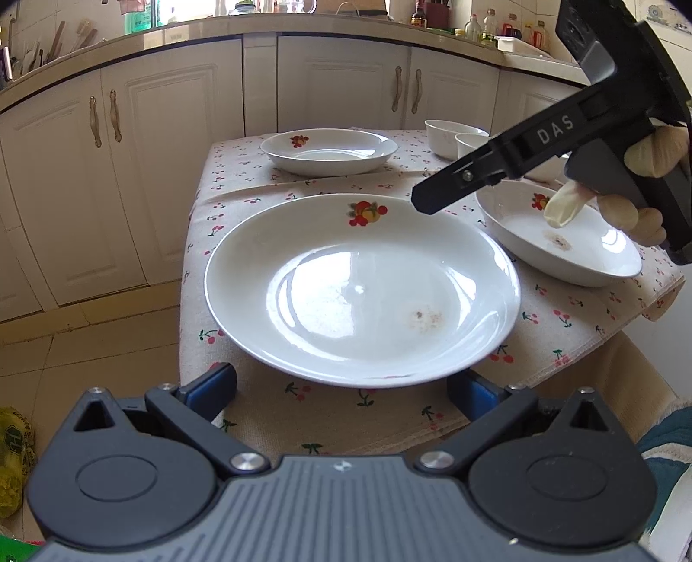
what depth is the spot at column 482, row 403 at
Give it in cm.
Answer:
10.6 centimeters
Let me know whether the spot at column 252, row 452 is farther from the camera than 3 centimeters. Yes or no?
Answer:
yes
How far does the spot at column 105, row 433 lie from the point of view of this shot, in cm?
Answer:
5.6 centimeters
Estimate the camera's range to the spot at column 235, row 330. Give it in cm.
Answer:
14.1 centimeters
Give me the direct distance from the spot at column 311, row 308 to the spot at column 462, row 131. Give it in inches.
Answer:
18.8 inches
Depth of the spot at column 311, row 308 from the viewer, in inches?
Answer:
7.4 inches
